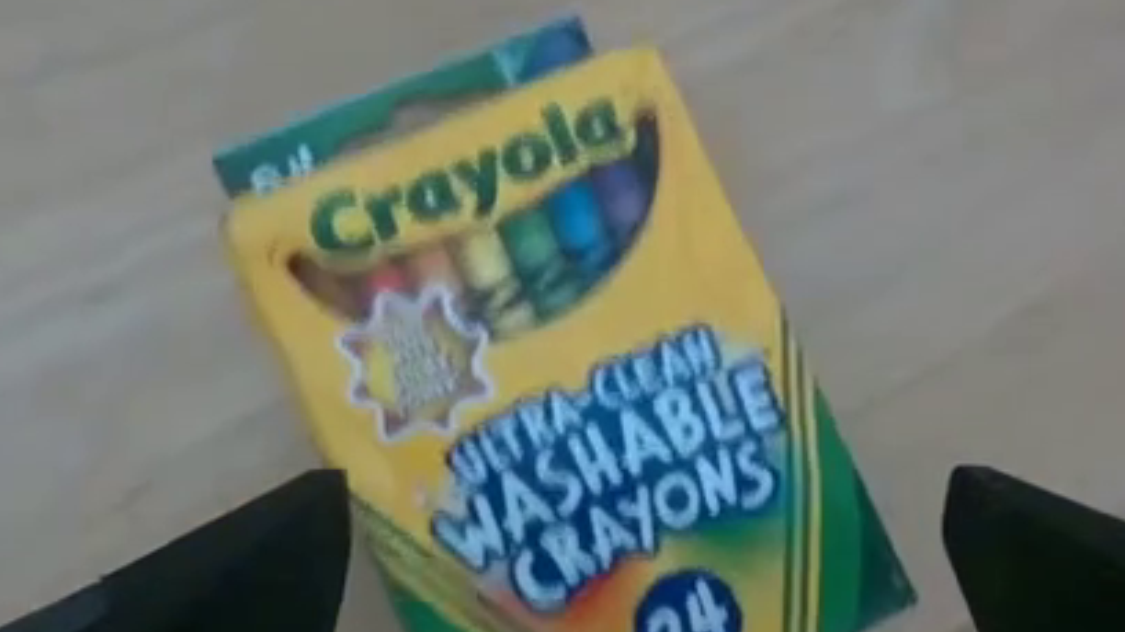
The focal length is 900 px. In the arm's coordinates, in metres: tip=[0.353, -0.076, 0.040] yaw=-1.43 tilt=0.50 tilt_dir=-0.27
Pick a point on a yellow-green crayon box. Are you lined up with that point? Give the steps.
Yellow-green crayon box: at (519, 304)
Spot straight below the gripper: (610, 501)
Error right in the image ≈ -0.013 m
Error up in the image ≈ 0.028 m
Image right, in the arm's axes = (cos(yaw), sin(yaw)) = (cos(-1.43), sin(-1.43)) = (0.140, -0.990)
Image up, in the arm's axes = (-sin(yaw), cos(yaw)) = (0.990, 0.140)
Move = error right * image right + error up * image up = -0.013 * (0.140, -0.990) + 0.028 * (0.990, 0.140) = (0.026, 0.017) m
Goal = tip + move = (0.353, -0.076) + (0.026, 0.017) = (0.379, -0.059) m
Length of the move = sqrt(0.026^2 + 0.017^2) = 0.031 m
Lined up (within 0.02 m)? 0.031 >= 0.02, so no
